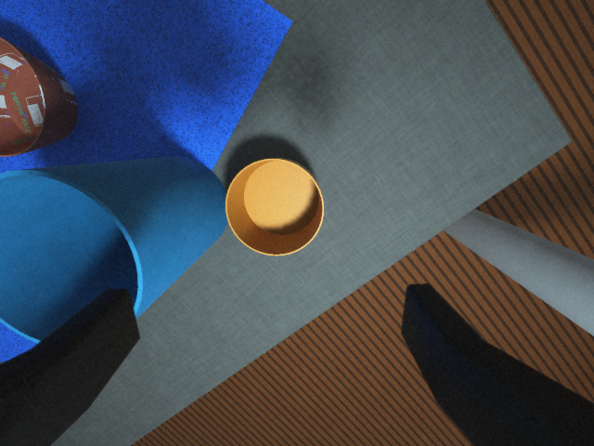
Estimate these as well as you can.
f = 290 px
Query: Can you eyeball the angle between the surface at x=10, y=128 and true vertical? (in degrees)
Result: 17
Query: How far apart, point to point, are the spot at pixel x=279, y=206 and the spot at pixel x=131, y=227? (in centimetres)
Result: 16.6
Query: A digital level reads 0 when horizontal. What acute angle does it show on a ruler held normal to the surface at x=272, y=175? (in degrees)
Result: 90
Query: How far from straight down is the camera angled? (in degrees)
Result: 16
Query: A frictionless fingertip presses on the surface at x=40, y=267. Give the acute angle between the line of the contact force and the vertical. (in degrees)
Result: 90
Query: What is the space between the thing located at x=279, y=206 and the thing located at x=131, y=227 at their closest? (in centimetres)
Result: 1.4
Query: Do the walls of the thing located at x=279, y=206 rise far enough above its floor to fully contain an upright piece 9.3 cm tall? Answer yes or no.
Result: no
